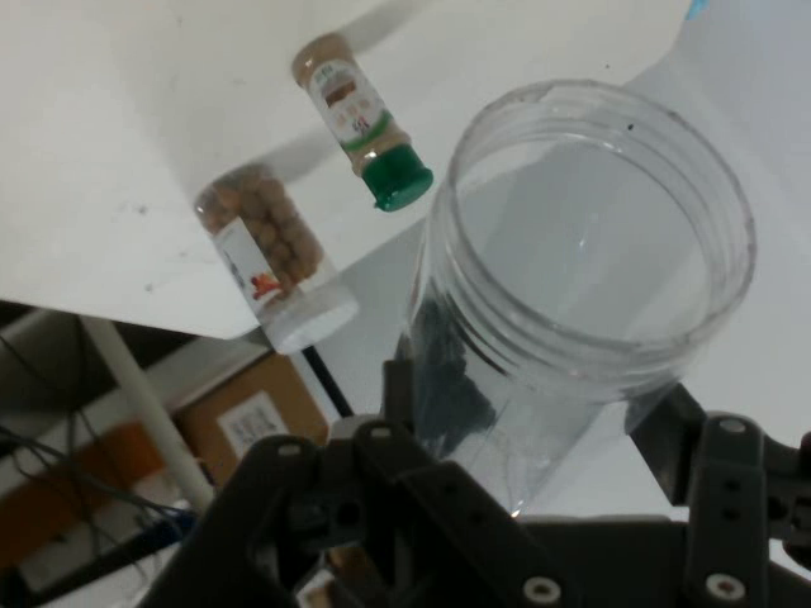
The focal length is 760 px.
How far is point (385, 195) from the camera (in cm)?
42.2
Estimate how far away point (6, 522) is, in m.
1.240
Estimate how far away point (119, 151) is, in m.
0.422
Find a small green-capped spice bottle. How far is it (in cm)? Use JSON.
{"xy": [356, 114], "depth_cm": 42.5}
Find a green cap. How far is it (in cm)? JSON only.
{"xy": [398, 177], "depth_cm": 41.8}
